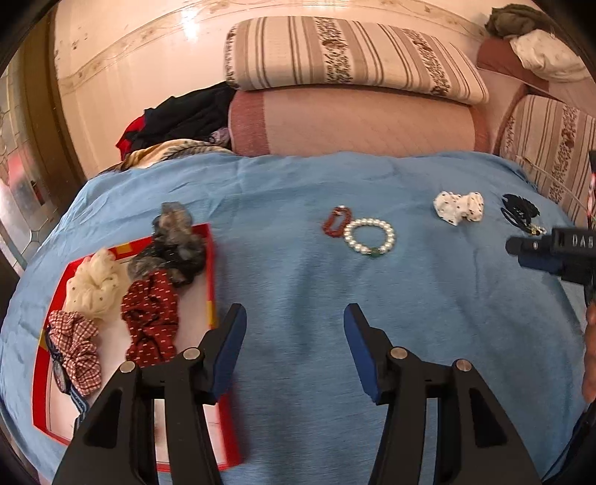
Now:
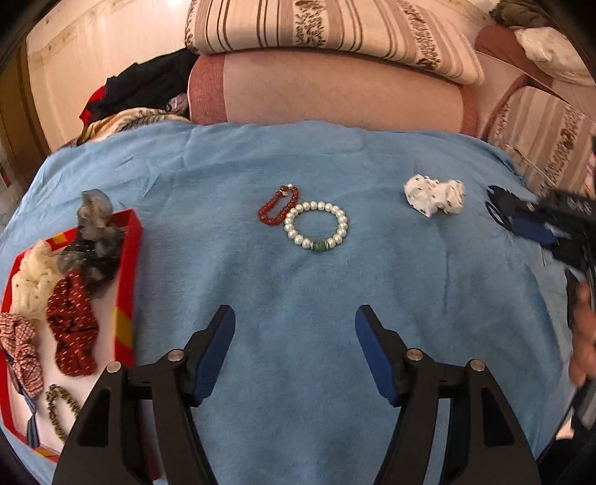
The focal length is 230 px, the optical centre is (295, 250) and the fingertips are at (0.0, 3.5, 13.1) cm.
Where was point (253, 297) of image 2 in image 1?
[329, 292]
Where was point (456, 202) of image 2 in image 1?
[477, 210]
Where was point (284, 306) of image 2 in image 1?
[354, 298]
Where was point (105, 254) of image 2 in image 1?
[191, 258]
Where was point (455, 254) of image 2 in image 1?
[481, 253]
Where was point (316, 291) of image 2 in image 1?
[377, 287]
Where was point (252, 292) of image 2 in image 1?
[328, 288]
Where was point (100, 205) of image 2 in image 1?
[182, 215]
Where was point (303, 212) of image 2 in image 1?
[357, 227]
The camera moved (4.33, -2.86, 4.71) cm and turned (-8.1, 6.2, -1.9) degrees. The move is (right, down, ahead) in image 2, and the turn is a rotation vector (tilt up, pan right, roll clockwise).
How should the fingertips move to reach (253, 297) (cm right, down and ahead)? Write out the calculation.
Same point in image 1: (329, 292)
Lens distortion: small
Corrected for the turn = (329, 292) rotated by (8.1, -6.2, 1.9) degrees = (303, 259)
Parallax in x = 303 - 253 = 50 px
Pixels from centre = 303 - 295 = 8 px
Depth = (focal length × move right - pixels from centre × move ahead) / parallax = (230 × 4.33 - 8 × 4.71) / 50 = (995.9 - 37.68) / 50 = 958.22 / 50 = 19.2 cm
Right of the camera = (x - centre x) × depth / focal length = (253 - 295) × 19.2 / 230 = -3.5 cm
Down from the camera = (y - centre y) × depth / focal length = (297 - 250) × 19.2 / 230 = 3.9 cm
From the fingertips = (right, down, depth) - fingertips = (-3.5, 3.9, 19.2) - (0.0, 3.5, 13.1) = (-3.5, 0.4, 6.1) cm
Is that point where the fingertips would close? no
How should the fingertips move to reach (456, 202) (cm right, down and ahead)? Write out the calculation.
Same point in image 1: (477, 210)
Lens distortion: too large to triangulate
Depth by eye ≈ 22.7 cm
Right of the camera ≈ 19.8 cm
Down from the camera ≈ -5.8 cm
From the fingertips = (right, down, depth) - fingertips = (19.8, -5.8, 22.7) - (0.0, 3.5, 13.1) = (19.8, -9.3, 9.6) cm
Is that point where the fingertips would close? no
